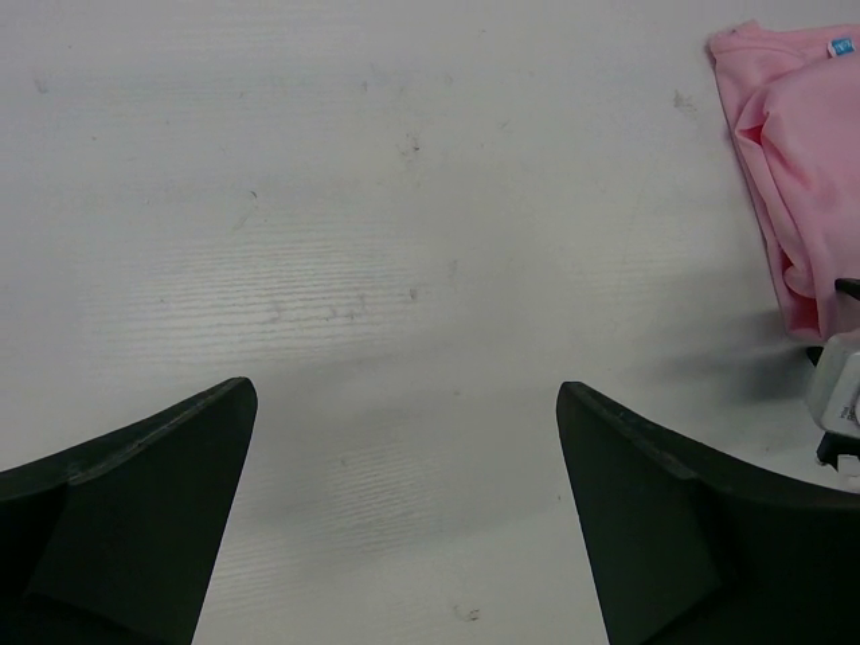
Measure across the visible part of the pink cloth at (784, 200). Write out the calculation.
Actual size: about 20.7 cm
Endpoints: (784, 32), (784, 320)
Size in the image = 320 - 32 = 288 px
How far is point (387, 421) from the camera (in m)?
0.296
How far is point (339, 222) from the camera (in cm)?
29.3
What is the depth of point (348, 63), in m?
0.297
